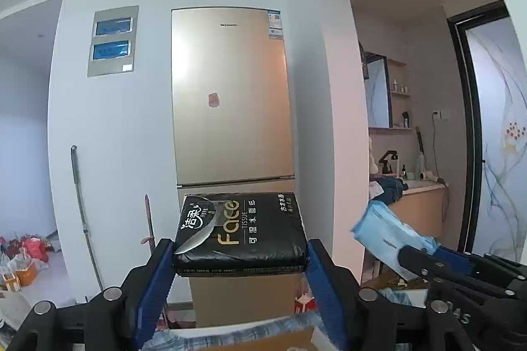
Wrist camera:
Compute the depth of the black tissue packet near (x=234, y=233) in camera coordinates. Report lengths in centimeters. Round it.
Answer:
Its depth is about 12cm.
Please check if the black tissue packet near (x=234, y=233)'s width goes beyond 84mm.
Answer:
no
